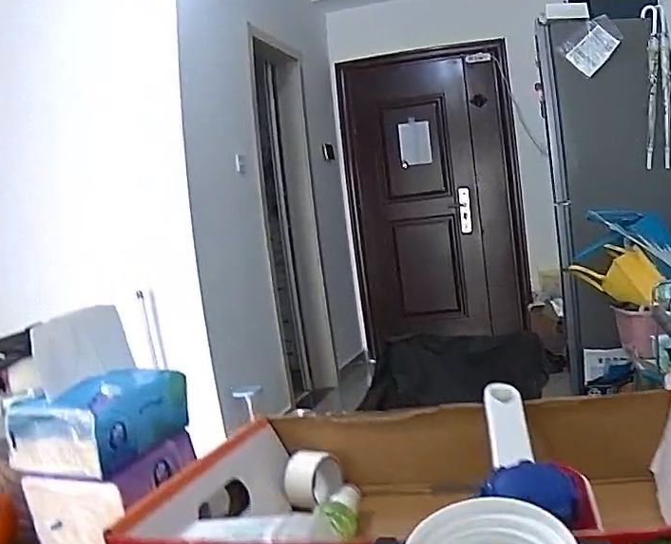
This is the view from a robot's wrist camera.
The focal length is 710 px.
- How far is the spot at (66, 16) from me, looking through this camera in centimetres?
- It's 297 cm away.
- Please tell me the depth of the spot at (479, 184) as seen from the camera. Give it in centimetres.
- Its depth is about 468 cm.
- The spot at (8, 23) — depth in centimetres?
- 307 cm, roughly.
